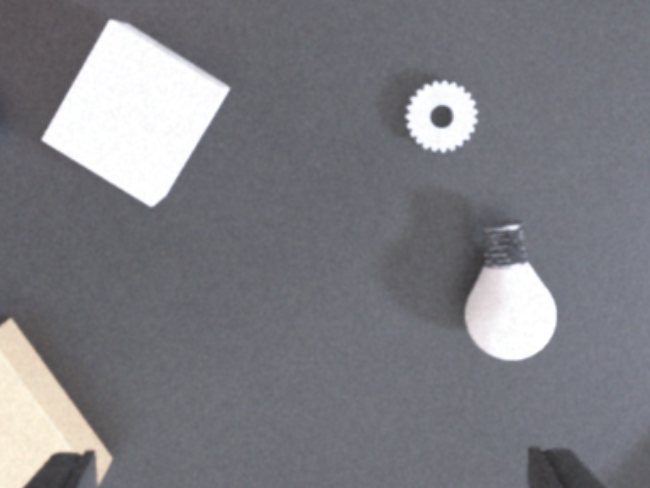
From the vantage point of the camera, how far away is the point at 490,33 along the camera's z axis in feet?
1.244

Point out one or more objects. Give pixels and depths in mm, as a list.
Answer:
- bulb (508,297): 367 mm
- block (136,112): 350 mm
- gear (457,119): 377 mm

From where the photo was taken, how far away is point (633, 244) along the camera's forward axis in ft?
1.300

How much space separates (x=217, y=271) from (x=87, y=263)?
0.184 feet

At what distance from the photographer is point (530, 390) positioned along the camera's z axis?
40.8 centimetres

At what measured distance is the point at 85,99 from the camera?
13.73 inches

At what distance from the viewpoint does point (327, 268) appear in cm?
39.7

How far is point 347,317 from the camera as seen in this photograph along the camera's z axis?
401 mm

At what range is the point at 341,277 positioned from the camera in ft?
1.304

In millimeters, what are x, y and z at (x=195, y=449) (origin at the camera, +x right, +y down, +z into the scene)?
(-57, 91, 411)

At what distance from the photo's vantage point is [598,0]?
37.7 cm

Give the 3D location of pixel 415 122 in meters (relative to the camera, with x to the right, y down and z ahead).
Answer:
(0.037, -0.049, 0.377)
